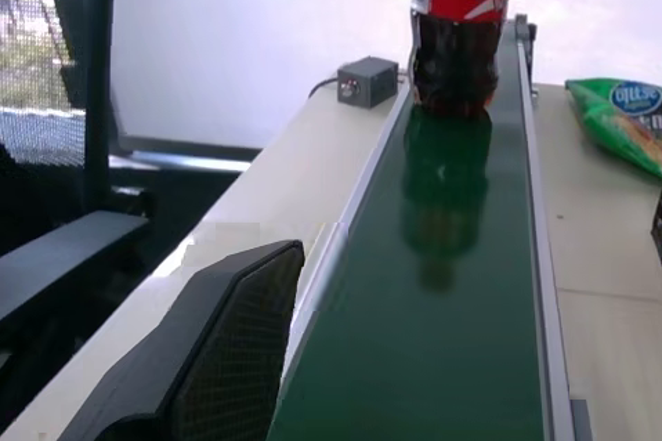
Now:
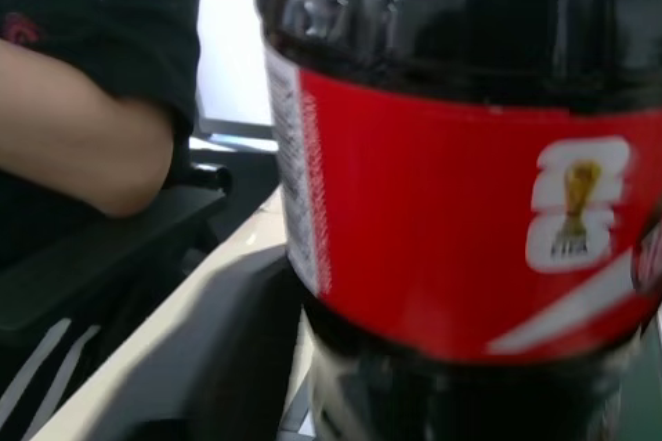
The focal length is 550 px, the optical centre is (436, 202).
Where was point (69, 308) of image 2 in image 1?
out of view
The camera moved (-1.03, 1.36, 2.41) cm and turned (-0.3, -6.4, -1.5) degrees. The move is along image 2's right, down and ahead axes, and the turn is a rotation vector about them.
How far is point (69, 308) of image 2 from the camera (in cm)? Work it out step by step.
In image 1: out of view, so can't triangulate
Depth ~ 37.2 cm
